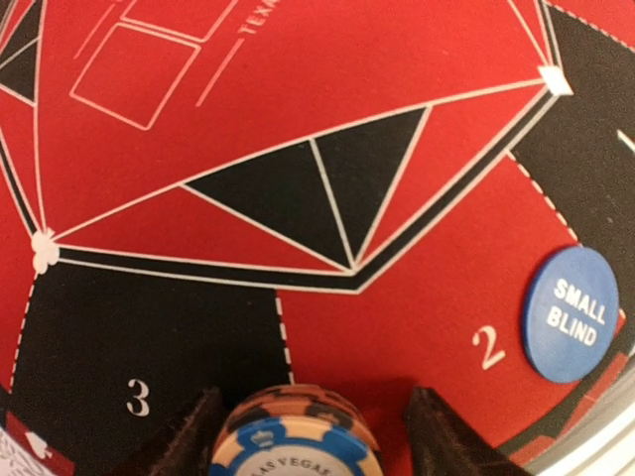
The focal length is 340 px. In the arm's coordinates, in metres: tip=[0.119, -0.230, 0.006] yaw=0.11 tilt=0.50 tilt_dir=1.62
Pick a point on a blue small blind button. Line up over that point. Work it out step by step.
Blue small blind button: pixel (572, 313)
Going straight down, the gripper lands at: (316, 404)
Error right in the image ≈ 0.089 m
Error up in the image ≈ 0.023 m
Image right, in the arm's axes = (cos(yaw), sin(yaw)) = (cos(0.11), sin(0.11)) = (0.994, 0.110)
Image up, in the arm's axes = (-sin(yaw), cos(yaw)) = (-0.110, 0.994)
Move = error right × image right + error up × image up = 0.089 × (0.994, 0.110) + 0.023 × (-0.110, 0.994) = (0.086, 0.033) m
Goal = tip + move = (0.119, -0.230) + (0.086, 0.033) = (0.205, -0.197) m
Distance to move = √(0.086² + 0.033²) = 0.092 m
Lined up to begin with (within 0.02 m)? 0.092 ≥ 0.02, so no
